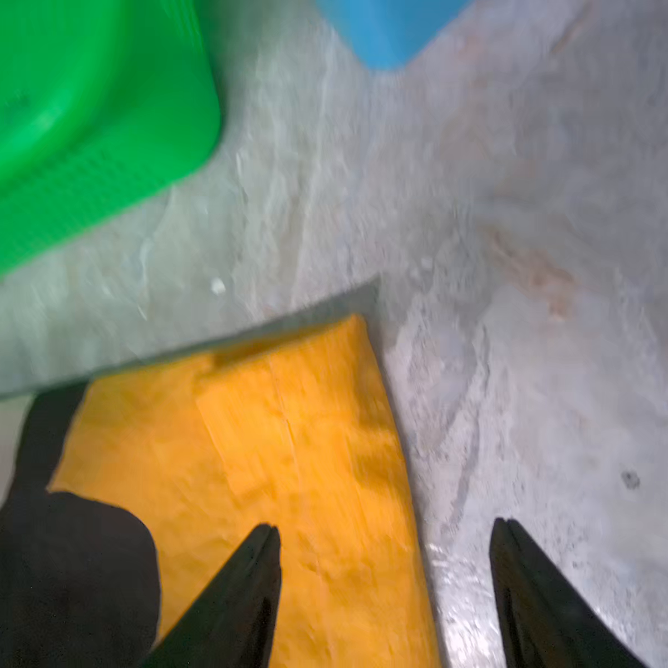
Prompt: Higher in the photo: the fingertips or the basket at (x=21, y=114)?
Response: the basket at (x=21, y=114)

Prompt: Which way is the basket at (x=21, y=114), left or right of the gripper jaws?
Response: left

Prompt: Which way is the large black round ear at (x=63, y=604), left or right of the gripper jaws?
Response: left

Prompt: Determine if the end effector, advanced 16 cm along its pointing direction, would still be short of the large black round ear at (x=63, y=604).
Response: no

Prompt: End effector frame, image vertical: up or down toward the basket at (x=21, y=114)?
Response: up

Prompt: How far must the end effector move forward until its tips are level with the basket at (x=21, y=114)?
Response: about 10.3 cm

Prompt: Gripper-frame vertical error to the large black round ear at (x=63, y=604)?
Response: 14.8 cm down

